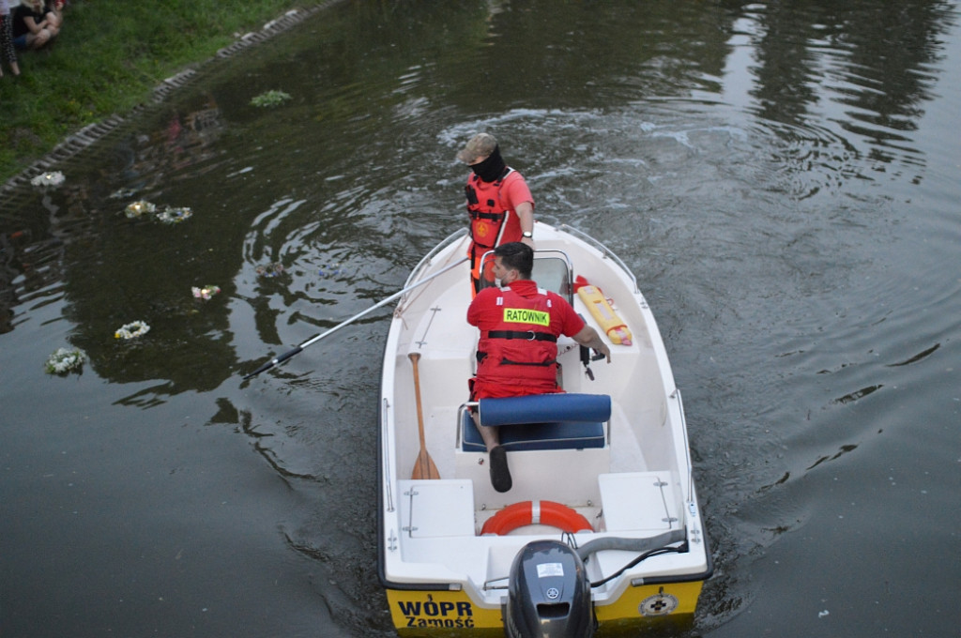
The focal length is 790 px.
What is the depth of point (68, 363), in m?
7.000
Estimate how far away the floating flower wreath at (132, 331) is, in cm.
739.8
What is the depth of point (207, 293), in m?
7.877
